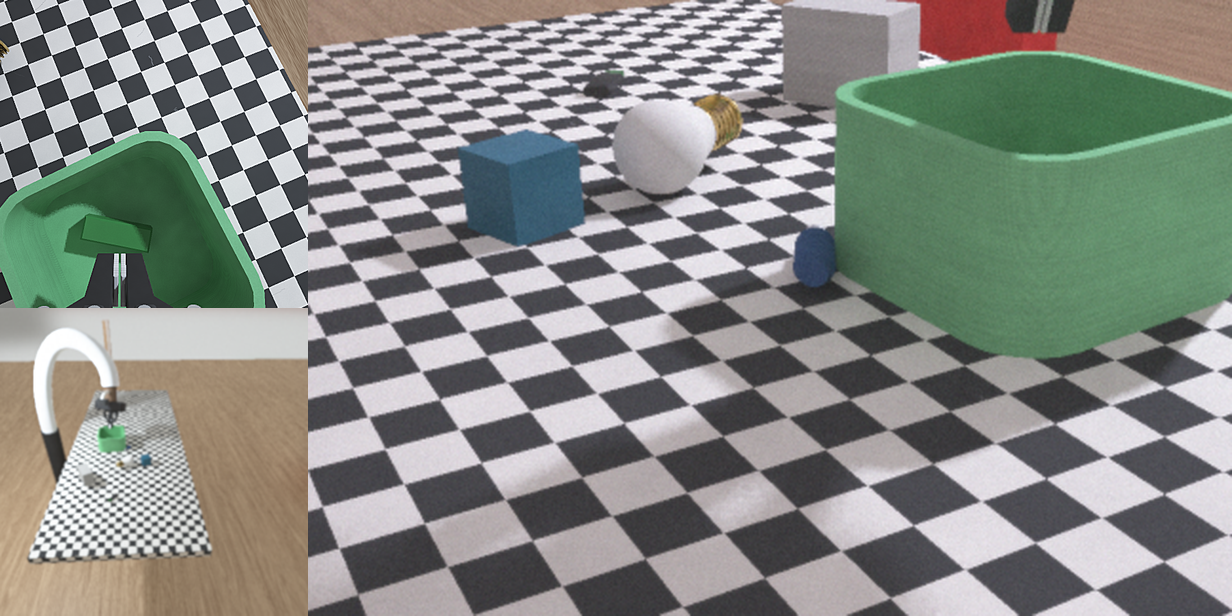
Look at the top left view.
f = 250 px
From the lens, the block at column 117, row 233 is about 184 millimetres away.
The camera is separated from the bin at column 135, row 193 by 211 millimetres.
Point column 206, row 16 lies at a distance from the bin at column 135, row 193 of about 177 millimetres.
The distance between the lens and point column 125, row 35 is 235 millimetres.
Point column 66, row 110 appears at a camera distance of 220 millimetres.
In the comparison between point column 104, row 195 and point column 187, row 37, the closer to the camera is point column 104, row 195.
